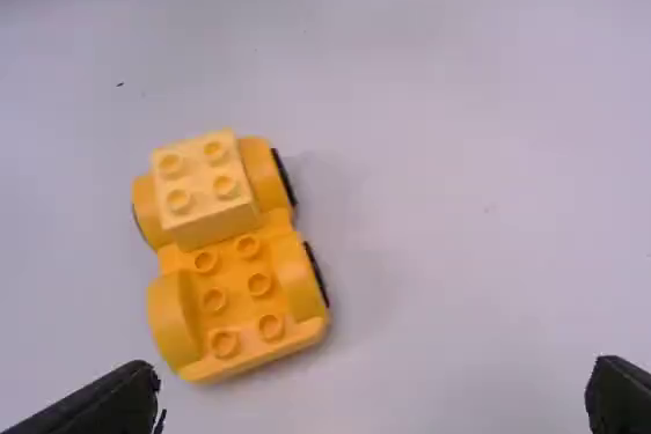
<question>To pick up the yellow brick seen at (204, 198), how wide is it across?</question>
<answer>3.2 cm</answer>
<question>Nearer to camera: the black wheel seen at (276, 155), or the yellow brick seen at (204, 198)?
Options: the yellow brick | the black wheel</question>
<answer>the yellow brick</answer>
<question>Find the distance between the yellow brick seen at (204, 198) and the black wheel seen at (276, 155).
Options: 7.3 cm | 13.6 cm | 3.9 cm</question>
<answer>3.9 cm</answer>
